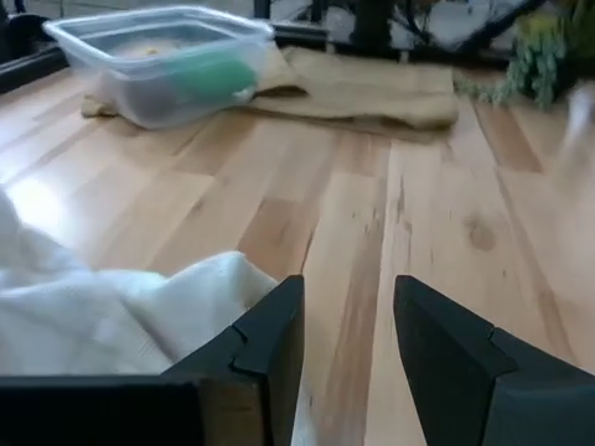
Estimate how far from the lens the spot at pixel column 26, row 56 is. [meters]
Roughly 0.532 m from the viewpoint.
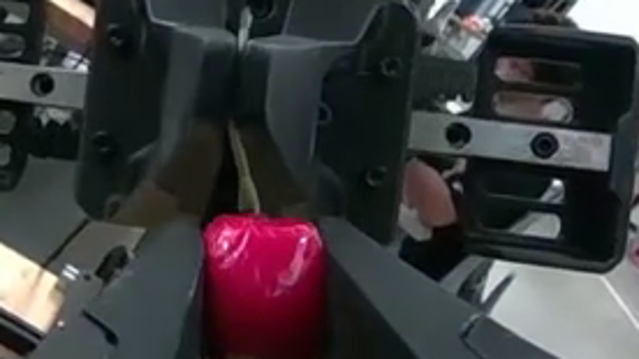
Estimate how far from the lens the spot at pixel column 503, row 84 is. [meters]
Roughly 0.221 m from the viewpoint.
